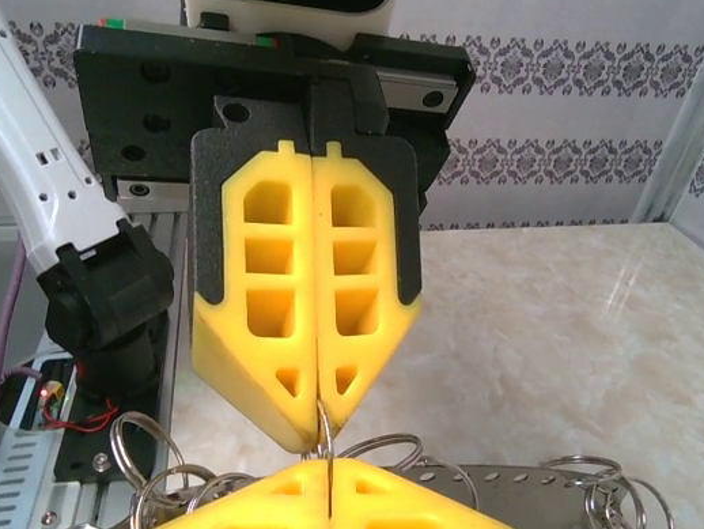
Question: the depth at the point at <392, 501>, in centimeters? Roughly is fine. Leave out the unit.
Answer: 7

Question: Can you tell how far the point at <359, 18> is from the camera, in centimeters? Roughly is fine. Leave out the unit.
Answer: 13

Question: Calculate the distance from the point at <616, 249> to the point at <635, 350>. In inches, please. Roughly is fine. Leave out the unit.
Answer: 9

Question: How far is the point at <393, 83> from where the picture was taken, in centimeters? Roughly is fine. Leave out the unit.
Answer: 15

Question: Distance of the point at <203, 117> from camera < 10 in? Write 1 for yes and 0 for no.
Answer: 1

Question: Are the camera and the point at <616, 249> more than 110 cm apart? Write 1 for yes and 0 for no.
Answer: 0

